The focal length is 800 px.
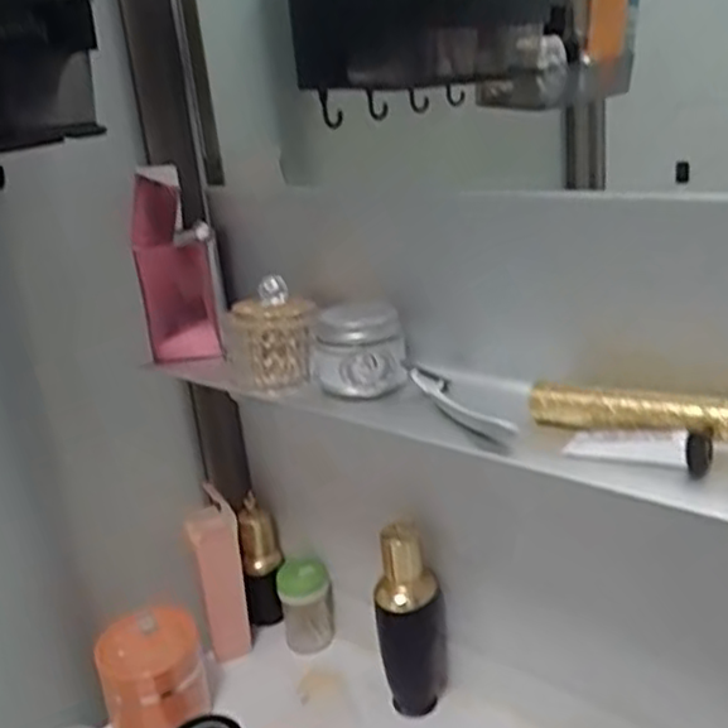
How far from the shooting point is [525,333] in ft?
1.75

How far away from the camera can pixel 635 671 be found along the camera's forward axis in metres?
0.62

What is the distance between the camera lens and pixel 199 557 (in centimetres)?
73.6

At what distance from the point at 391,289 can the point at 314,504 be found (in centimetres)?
27.8

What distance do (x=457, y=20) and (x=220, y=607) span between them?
590 millimetres

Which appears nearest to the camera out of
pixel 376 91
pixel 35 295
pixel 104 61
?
pixel 104 61

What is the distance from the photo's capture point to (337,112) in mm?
795

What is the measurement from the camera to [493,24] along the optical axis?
0.78 metres

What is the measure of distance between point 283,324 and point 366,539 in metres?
0.29

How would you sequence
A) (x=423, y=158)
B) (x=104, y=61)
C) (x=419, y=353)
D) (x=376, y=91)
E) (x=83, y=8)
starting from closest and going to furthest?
1. (x=83, y=8)
2. (x=104, y=61)
3. (x=419, y=353)
4. (x=376, y=91)
5. (x=423, y=158)

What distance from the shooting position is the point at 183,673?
2.149 feet

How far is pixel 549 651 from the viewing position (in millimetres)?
665

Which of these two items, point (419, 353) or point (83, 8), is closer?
point (83, 8)

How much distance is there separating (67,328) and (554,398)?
0.42 metres

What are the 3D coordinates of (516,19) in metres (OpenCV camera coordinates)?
(0.156, -0.352, 0.818)

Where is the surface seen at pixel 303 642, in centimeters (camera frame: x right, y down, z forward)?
(-5.8, 26.6, 76.9)

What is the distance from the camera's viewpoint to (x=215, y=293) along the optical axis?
68.3cm

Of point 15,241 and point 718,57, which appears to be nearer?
point 15,241

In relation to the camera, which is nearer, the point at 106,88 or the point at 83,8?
the point at 83,8

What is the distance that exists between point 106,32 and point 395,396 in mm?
303

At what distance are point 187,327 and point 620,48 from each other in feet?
2.33

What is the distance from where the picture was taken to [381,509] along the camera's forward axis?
2.516 feet

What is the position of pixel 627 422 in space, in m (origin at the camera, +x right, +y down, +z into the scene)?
(0.148, 0.032, 0.451)
